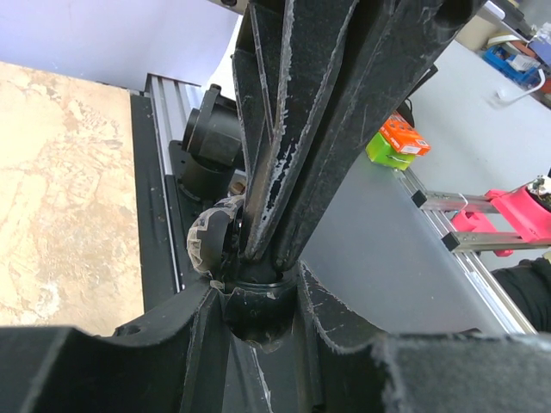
depth at point (319, 49) - 75 mm.
Euclidean point (364, 112)–point (335, 233) - 455 mm.
range delta point (335, 233) minus point (364, 112) - 446 mm.
distance from camera to point (72, 305) - 304 mm.
